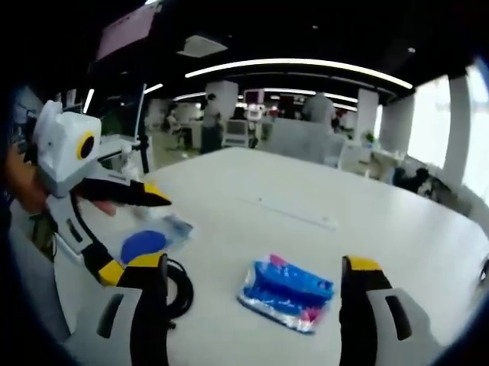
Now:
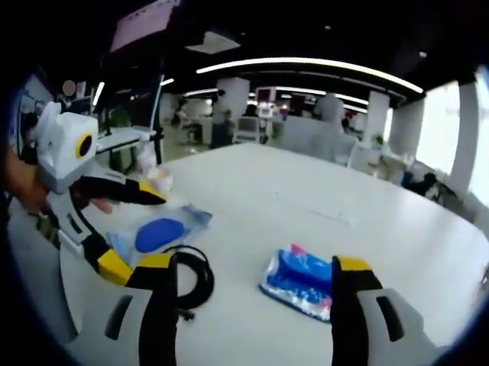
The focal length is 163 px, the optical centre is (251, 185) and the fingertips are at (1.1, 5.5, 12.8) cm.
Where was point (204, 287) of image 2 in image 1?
[184, 298]
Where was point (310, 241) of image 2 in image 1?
[293, 249]
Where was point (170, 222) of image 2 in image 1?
[153, 233]
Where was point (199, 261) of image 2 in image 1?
[179, 273]
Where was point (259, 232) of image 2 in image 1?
[239, 241]
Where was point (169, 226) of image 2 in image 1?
[151, 238]
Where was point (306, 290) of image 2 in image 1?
[284, 301]
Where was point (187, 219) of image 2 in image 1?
[168, 231]
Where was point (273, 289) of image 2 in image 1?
[251, 300]
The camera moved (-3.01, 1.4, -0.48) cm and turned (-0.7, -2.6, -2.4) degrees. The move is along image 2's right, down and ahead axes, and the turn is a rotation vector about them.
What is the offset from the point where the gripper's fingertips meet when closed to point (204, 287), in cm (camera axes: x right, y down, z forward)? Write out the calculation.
In image 1: (184, 298)
Lens distortion: too large to triangulate
Depth by eye ≈ 18.8 cm
Right of the camera ≈ -6.6 cm
Down from the camera ≈ 14.3 cm
From the fingertips = (right, down, depth) - fingertips = (-6.6, 14.3, 18.8) - (1.1, 5.5, 12.8) = (-7.7, 8.8, 6.0) cm
If I closed now, would that point be between the fingertips? no
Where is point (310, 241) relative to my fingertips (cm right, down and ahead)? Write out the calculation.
In image 1: (293, 249)
Lens distortion: too large to triangulate
Depth by eye ≈ 30.4 cm
Right of the camera ≈ 12.1 cm
Down from the camera ≈ 11.5 cm
From the fingertips = (right, down, depth) - fingertips = (12.1, 11.5, 30.4) - (1.1, 5.5, 12.8) = (11.0, 6.0, 17.6) cm
If I closed now, would that point be between the fingertips? no
